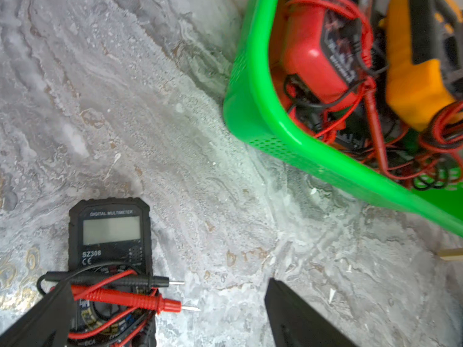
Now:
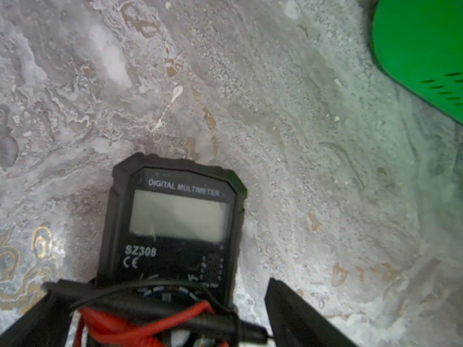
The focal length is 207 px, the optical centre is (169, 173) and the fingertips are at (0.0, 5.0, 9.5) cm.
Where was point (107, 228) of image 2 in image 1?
[70, 245]
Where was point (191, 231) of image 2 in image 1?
[119, 236]
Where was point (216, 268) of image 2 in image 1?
[138, 254]
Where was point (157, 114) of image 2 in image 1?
[106, 170]
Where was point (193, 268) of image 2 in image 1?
[125, 257]
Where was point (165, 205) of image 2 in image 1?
[102, 225]
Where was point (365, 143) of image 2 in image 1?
[233, 176]
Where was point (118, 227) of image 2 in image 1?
[76, 243]
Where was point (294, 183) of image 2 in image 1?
[194, 203]
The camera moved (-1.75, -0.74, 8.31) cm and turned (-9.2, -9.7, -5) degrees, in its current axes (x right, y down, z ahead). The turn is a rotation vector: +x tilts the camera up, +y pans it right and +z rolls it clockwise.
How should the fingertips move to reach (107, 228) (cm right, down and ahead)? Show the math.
Match in image 1: (70, 245)
Lens distortion: small, but non-square pixels can throw off triangulation
Depth ≈ 8.7 cm
Right of the camera = (x - centre x) × depth / focal length = (107 - 169) × 8.7 / 207 = -2.6 cm
Down from the camera = (y - centre y) × depth / focal length = (228 - 173) × 8.7 / 207 = 2.3 cm
Offset = (right, down, depth) - fingertips = (-2.6, 2.3, 8.7) - (0.0, 5.0, 9.5) = (-2.6, -2.7, -0.8) cm
Between the fingers? no
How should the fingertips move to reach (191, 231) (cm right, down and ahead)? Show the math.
Match in image 1: (119, 236)
Lens distortion: small, but non-square pixels can throw off triangulation
Depth ≈ 9.1 cm
Right of the camera = (x - centre x) × depth / focal length = (191 - 169) × 9.1 / 207 = 1.0 cm
Down from the camera = (y - centre y) × depth / focal length = (231 - 173) × 9.1 / 207 = 2.5 cm
Offset = (right, down, depth) - fingertips = (1.0, 2.5, 9.1) - (0.0, 5.0, 9.5) = (1.0, -2.5, -0.4) cm
Between the fingers? no
